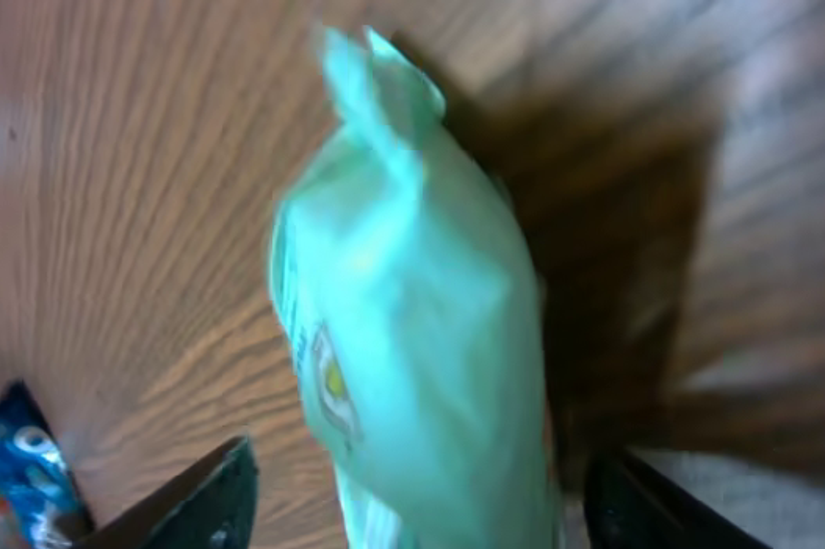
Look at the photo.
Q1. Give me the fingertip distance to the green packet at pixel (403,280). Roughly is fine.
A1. 4 centimetres

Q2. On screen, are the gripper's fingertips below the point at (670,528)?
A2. no

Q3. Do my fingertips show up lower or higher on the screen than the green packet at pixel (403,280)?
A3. lower

